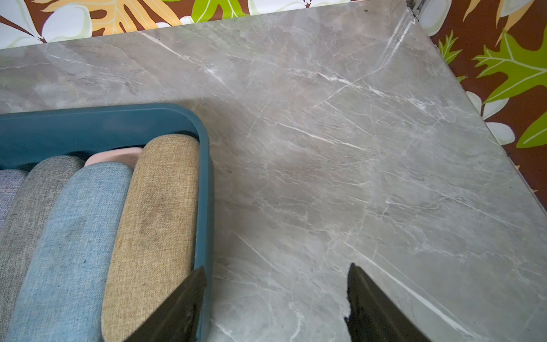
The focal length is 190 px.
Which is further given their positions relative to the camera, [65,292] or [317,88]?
[317,88]

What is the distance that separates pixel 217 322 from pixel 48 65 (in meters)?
0.452

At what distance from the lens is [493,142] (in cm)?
25.3

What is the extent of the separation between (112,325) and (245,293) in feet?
0.352

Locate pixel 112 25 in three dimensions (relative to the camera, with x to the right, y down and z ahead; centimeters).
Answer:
(-29.7, -25.2, 35.7)

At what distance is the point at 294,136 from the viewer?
0.261m

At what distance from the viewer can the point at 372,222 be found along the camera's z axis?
0.219m

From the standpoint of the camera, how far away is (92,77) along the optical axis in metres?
0.304

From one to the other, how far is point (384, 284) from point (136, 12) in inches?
21.33

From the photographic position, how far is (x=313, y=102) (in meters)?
0.281

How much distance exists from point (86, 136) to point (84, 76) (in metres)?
0.170

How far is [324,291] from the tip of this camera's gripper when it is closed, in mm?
131

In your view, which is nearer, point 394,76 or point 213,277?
point 213,277

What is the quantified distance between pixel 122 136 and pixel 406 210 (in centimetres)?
33.4

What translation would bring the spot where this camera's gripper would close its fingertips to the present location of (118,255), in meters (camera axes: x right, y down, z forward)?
(-0.113, 0.007, 0.045)

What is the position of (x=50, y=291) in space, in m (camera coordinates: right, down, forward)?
(-0.156, 0.079, 0.135)

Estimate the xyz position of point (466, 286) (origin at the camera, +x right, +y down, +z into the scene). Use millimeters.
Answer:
(198, 110, 195)

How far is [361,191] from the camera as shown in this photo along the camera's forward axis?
0.232 metres

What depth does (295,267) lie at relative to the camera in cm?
20.4

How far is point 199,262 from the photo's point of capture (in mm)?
140

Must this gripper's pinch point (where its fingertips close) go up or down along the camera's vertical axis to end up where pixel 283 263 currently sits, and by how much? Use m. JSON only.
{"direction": "down", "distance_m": 0.042}

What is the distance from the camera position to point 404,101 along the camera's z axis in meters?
0.279

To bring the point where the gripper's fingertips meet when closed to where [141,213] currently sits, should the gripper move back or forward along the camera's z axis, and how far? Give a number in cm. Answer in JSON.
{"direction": "forward", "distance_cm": 5.6}

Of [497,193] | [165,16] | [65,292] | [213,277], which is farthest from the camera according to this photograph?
[165,16]

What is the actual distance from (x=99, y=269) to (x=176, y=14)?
0.407 metres

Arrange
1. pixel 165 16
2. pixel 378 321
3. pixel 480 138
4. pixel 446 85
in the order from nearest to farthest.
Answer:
pixel 378 321
pixel 480 138
pixel 446 85
pixel 165 16

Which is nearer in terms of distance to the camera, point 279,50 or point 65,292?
point 65,292
